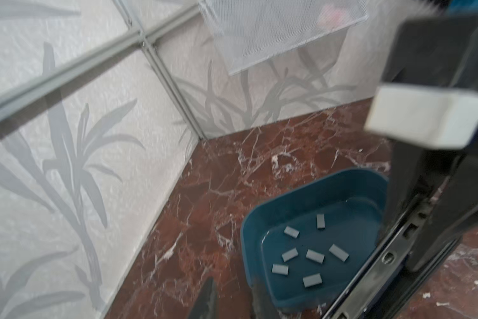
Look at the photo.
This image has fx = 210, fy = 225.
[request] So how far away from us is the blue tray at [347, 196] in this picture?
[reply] 391 mm.
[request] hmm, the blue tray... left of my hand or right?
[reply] Right.
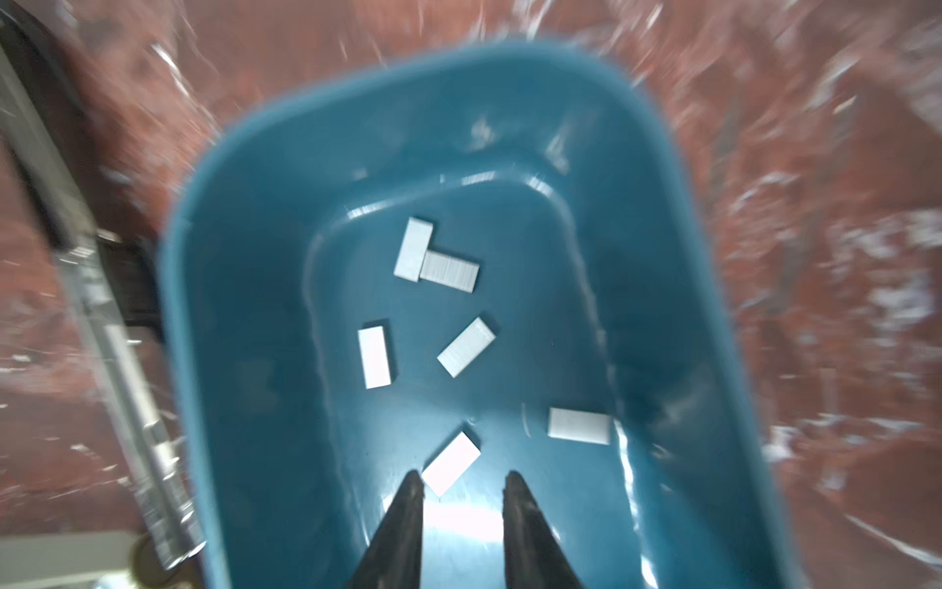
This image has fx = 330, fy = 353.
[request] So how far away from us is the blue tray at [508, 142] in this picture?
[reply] 141 mm.
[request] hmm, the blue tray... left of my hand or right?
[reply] Right.
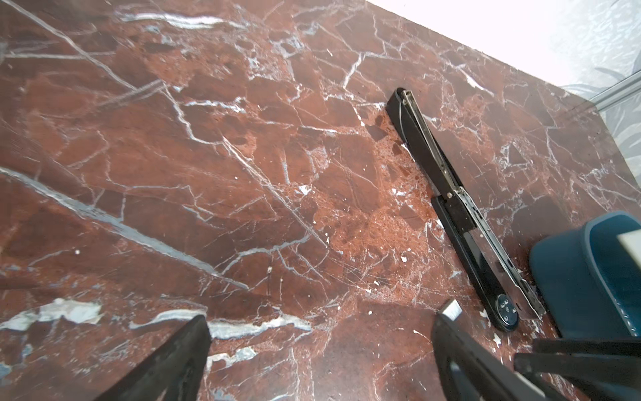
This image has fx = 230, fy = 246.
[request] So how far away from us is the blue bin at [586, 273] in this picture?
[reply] 232 mm.
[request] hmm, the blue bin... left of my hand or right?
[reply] Right.
